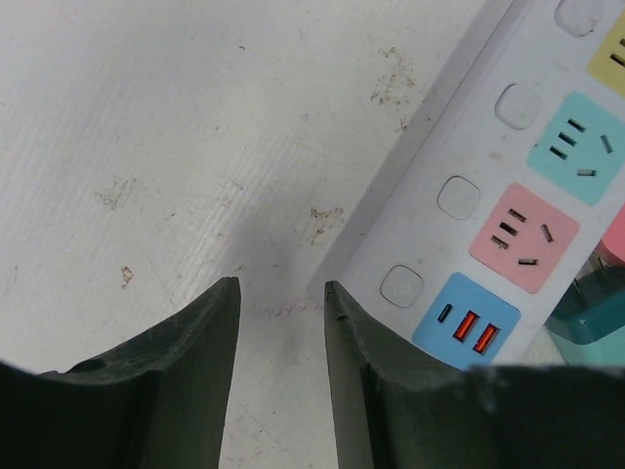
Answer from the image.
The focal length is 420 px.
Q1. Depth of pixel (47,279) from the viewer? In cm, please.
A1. 19.3 centimetres from the camera.

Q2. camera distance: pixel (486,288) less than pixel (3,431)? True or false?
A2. false

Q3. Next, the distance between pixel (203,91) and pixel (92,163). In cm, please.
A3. Around 6.1 centimetres.

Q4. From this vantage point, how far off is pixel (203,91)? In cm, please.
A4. The depth is 19.0 centimetres.

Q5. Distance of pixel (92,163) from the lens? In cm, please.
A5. Maybe 19.0 centimetres.

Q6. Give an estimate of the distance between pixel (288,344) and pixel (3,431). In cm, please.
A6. I'd say 17.0 centimetres.

